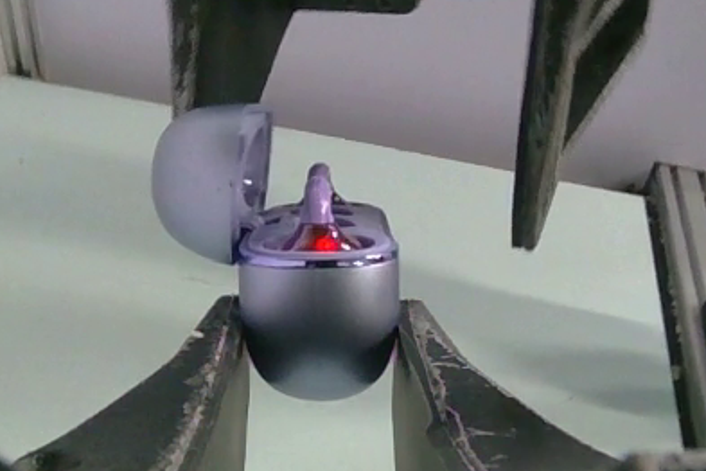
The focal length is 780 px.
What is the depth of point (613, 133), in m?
0.82
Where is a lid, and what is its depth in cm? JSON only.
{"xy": [211, 159], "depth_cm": 12.4}
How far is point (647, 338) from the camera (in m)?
0.64
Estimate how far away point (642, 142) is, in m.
0.82
